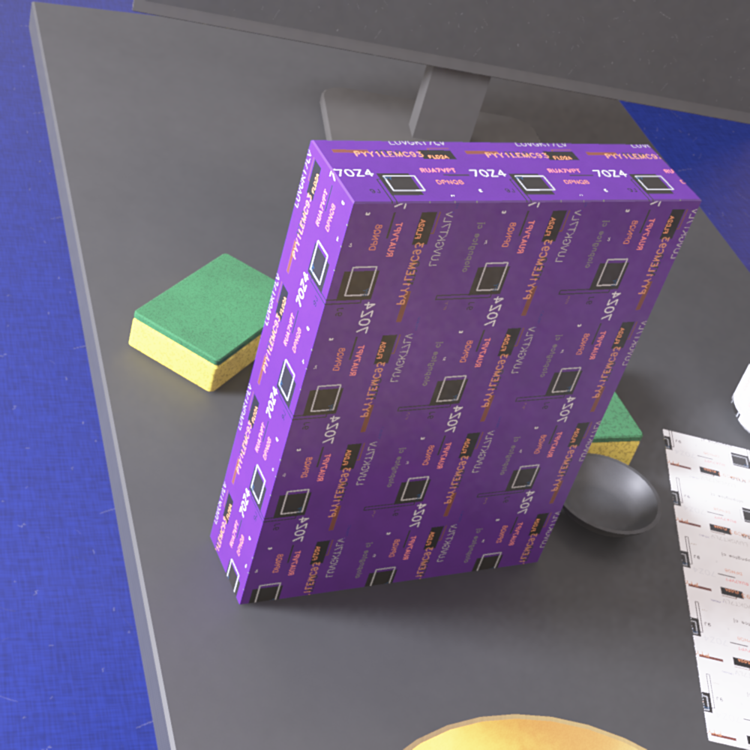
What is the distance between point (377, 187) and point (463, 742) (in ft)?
0.974

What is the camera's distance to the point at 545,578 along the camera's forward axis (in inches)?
36.62

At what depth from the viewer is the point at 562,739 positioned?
0.778 m

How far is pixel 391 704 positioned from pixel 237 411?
0.256m

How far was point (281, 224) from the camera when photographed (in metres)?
1.185

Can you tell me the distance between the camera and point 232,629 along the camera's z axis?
0.830 metres

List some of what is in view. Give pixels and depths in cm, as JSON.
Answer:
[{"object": "monitor", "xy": [509, 45], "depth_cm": 128.2}, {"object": "sponge", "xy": [206, 322], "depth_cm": 100.3}]

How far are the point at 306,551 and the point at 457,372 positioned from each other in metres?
0.144

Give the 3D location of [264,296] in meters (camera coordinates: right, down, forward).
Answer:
(-0.081, -0.057, 1.045)

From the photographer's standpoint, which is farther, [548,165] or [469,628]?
[469,628]

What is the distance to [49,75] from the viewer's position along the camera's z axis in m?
1.282

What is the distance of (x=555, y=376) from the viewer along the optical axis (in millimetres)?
821

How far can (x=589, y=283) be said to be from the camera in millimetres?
780

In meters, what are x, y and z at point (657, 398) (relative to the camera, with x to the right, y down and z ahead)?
(0.222, 0.019, 1.124)

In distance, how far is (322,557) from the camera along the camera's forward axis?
0.847 metres

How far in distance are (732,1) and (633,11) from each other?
9.0cm

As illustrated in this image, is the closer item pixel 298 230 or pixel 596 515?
pixel 298 230

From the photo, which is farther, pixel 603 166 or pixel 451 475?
pixel 451 475
